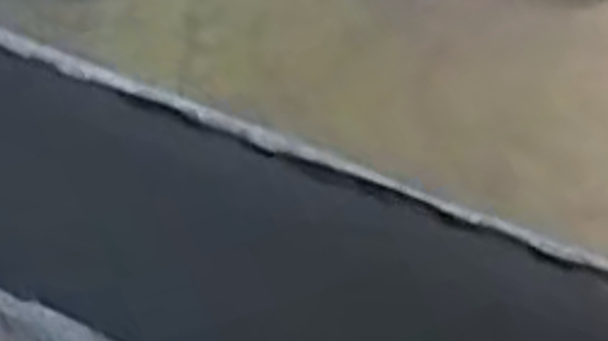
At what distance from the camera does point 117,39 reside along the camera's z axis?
607mm

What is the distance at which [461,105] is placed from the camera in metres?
0.574

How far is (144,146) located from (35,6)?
153mm

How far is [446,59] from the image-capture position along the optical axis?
597mm

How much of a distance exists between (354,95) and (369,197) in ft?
0.387

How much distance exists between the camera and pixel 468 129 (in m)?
0.560

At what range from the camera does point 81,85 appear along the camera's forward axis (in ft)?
1.721

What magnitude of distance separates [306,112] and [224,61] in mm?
53

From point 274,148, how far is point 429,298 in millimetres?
92

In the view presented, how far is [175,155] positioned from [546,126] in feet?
0.520

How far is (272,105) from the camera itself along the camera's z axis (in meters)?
0.566

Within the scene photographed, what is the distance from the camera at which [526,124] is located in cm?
56.0

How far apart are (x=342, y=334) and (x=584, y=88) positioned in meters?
0.220

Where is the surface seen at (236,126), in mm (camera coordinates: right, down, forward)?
(-25, -16, 497)

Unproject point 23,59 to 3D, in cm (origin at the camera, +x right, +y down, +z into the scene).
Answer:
(-11.2, -4.4, 53.6)

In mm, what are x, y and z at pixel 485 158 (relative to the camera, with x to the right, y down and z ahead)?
(71, -5, 540)

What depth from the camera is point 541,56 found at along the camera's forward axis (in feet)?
1.983

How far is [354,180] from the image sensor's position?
46.5 cm
